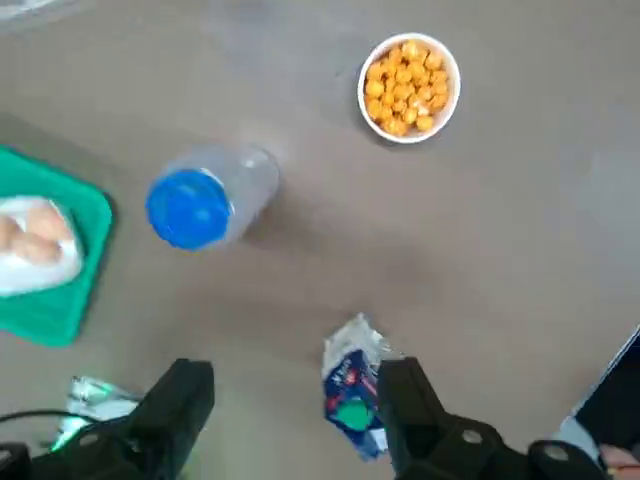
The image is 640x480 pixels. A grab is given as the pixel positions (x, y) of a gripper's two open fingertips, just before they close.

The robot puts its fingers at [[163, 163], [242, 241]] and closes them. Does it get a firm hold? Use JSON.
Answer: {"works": true}

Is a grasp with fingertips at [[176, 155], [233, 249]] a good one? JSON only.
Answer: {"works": true}

